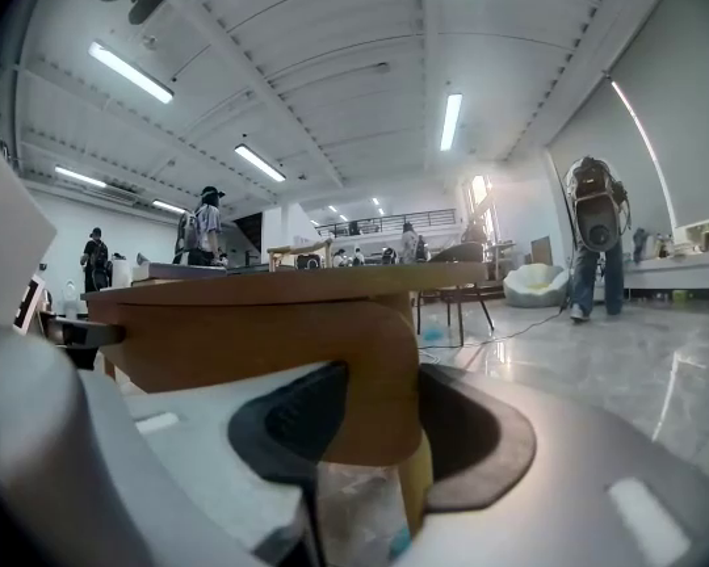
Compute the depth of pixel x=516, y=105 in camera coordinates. From the viewpoint of this photo, pixel x=516, y=105 is 167.6 cm away.
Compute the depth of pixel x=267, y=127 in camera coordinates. From the viewpoint of this photo, pixel x=267, y=127 is 246.7 cm away.
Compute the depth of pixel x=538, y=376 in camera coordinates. From the viewpoint of this photo, pixel x=538, y=376 is 58.7 cm away.
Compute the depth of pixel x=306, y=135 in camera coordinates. From the viewpoint of this photo, pixel x=306, y=135 is 268.6 cm away.
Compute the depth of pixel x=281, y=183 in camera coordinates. From the viewpoint of this photo, pixel x=281, y=183 is 423.6 cm away.
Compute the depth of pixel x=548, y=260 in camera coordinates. From the viewpoint of this photo, pixel x=548, y=260 is 249.7 cm away.
